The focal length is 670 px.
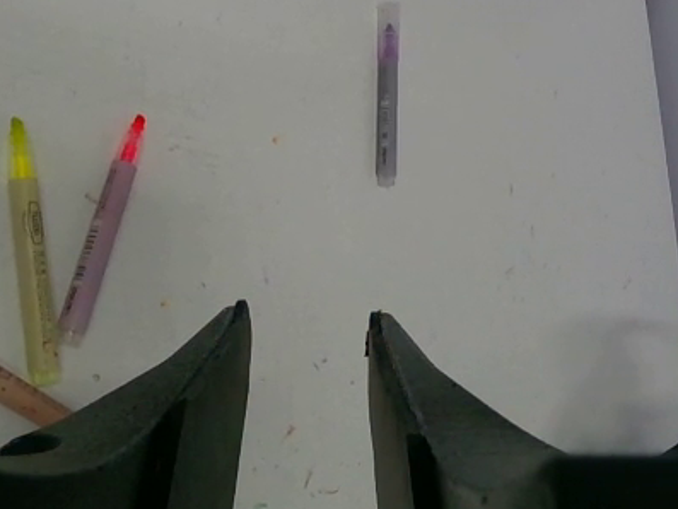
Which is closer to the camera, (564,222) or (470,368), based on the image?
(470,368)

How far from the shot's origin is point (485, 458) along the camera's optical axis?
0.239 ft

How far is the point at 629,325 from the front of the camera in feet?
1.938

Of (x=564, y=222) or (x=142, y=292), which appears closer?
(x=142, y=292)

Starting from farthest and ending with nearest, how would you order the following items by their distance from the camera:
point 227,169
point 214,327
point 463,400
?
point 227,169 > point 214,327 > point 463,400

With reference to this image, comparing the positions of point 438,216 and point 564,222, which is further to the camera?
point 564,222

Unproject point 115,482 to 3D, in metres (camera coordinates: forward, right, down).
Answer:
(0.061, -0.021, 0.021)

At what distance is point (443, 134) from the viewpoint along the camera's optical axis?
452mm

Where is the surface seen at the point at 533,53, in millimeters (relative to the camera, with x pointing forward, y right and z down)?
(545, 160, -165)

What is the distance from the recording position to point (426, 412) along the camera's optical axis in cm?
8.9

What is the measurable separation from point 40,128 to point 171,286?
0.286 ft

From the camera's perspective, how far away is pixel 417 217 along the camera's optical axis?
42.3cm

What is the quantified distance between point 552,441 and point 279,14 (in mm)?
350

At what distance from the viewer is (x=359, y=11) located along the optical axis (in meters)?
0.413

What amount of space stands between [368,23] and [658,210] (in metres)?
0.402

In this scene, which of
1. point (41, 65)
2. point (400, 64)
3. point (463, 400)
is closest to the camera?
point (463, 400)

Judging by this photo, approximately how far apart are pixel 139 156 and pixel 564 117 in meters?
0.390

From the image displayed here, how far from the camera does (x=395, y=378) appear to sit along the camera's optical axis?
0.102 metres

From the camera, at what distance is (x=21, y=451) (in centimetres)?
7.0

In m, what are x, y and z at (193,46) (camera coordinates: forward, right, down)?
(0.329, -0.072, -0.103)

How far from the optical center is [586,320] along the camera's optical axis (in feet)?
1.780

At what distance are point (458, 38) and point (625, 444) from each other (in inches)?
14.15
